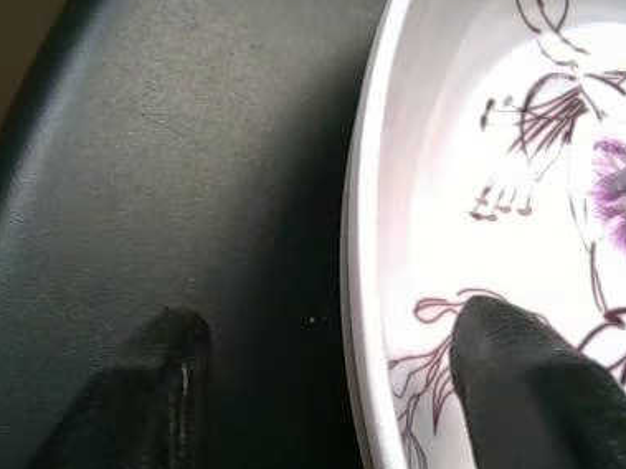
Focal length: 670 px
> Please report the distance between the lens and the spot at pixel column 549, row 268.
0.141 m
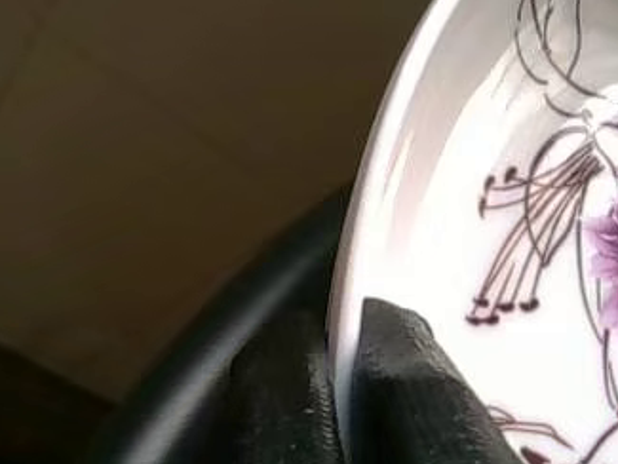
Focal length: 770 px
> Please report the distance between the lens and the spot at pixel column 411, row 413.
0.069 m
